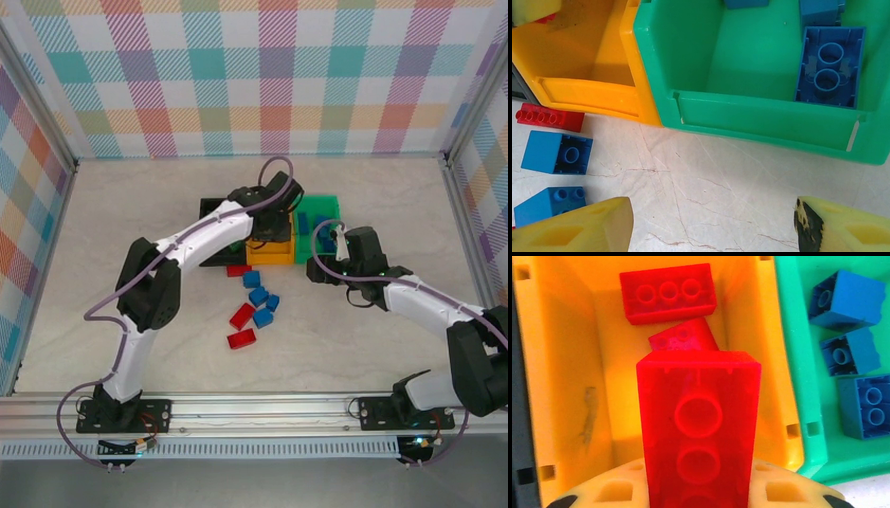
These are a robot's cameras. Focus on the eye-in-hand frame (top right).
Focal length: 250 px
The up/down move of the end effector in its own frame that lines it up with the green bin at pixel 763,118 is 0.6 in up.
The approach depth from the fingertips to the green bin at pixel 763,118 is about 1.8 in.
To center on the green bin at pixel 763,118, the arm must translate right.
